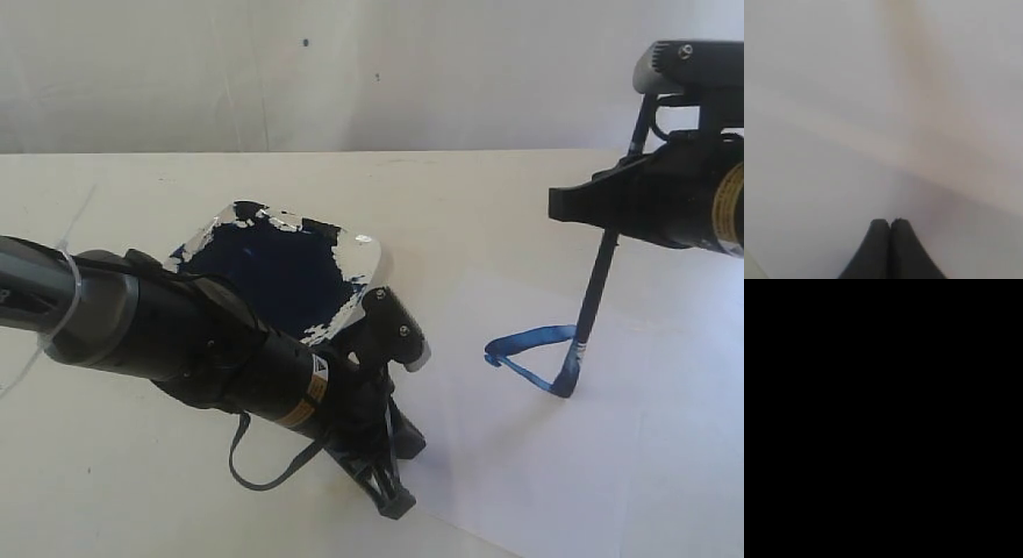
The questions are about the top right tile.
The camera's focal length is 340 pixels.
the depth at the paper seen at column 837, row 140? Tell me briefly.
Answer:
144 millimetres.
Is the paper seen at column 837, row 140 found on the right side of the jaws from the camera's view? (Y/N)
Answer:
N.
If I want the jaws centered on the paper seen at column 837, row 140 vertically in the wrist view, how far up or down do I go? Tell me briefly.
Answer:
Move 26 millimetres up.
